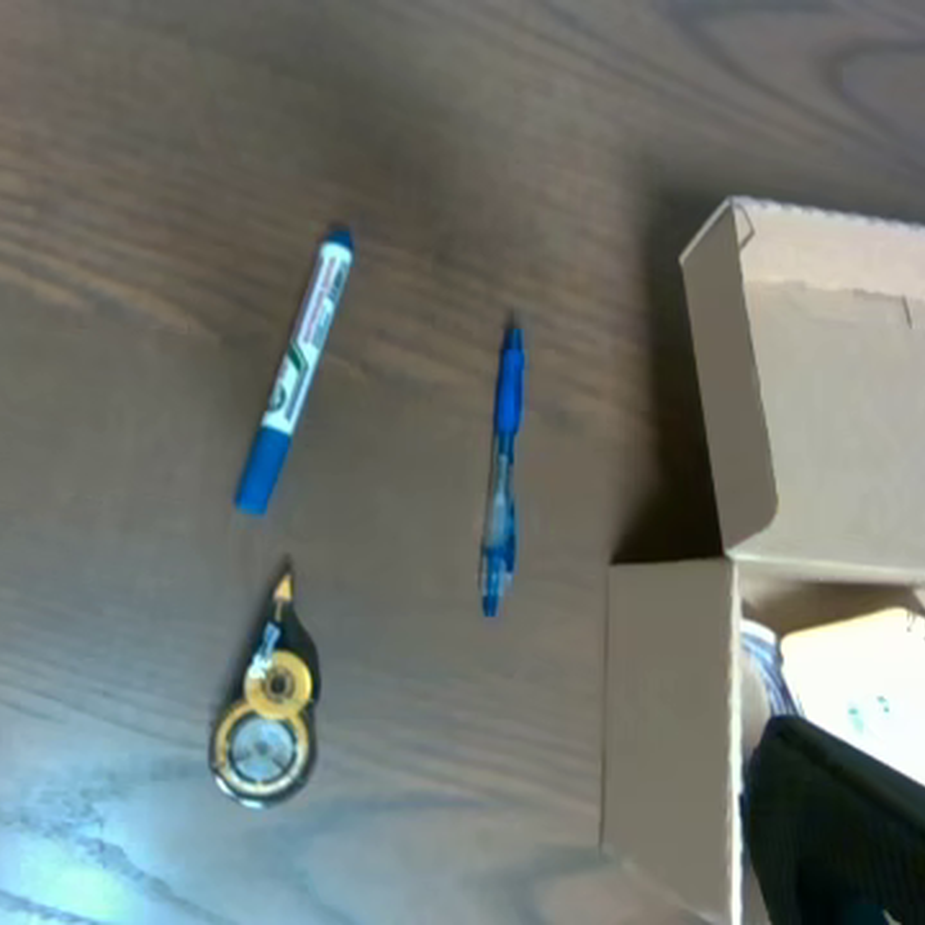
Question: Gripper aimed at the blue cap located at x=265, y=453, within 5 centimetres? (Y/N)
Answer: N

